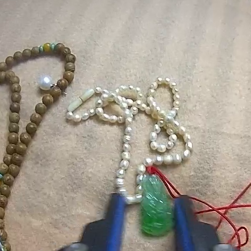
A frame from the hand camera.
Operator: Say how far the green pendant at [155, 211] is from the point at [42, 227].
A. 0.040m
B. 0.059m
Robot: B.
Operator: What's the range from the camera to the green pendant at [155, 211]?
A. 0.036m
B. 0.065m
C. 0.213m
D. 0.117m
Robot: D.
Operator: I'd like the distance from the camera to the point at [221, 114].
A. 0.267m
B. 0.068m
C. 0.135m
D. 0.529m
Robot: C.
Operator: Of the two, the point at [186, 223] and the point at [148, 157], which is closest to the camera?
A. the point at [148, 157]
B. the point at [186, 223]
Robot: B.
